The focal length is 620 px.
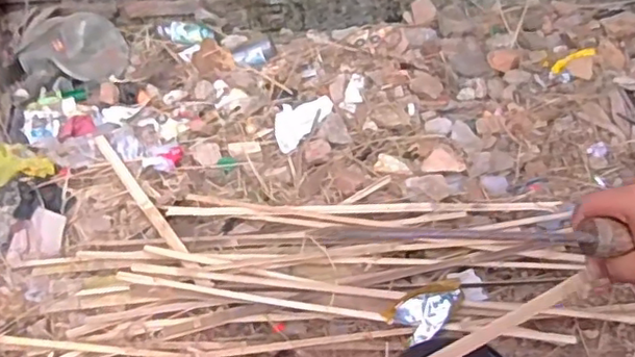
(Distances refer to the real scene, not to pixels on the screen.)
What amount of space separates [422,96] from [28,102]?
0.93m

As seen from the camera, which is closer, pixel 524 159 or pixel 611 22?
pixel 524 159

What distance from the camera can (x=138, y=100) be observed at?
1574 millimetres

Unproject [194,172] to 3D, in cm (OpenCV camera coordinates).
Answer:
(-25.9, -0.9, 136.2)

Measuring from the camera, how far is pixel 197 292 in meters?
1.12

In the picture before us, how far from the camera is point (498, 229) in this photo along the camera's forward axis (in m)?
1.14

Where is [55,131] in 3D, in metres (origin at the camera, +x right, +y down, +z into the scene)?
(-0.600, -0.102, 1.518)

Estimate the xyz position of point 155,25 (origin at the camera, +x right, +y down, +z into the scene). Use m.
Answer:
(-0.414, -0.392, 1.706)

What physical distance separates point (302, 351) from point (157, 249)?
1.091ft

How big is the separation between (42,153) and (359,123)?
27.95 inches

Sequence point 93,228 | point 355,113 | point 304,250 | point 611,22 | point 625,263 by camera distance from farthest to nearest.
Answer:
point 611,22
point 355,113
point 93,228
point 304,250
point 625,263

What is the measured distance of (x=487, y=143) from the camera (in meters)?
1.34

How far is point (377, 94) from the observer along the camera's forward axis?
148.7 centimetres

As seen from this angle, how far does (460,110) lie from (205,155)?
0.58m

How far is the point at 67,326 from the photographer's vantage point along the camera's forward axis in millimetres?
1141

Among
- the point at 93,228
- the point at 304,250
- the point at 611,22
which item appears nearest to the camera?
the point at 304,250

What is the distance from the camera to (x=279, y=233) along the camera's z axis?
119.2cm

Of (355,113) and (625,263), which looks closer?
(625,263)

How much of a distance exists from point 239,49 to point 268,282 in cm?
75.6

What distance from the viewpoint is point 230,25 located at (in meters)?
1.72

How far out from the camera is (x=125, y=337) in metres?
1.09

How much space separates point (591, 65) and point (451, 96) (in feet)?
1.20
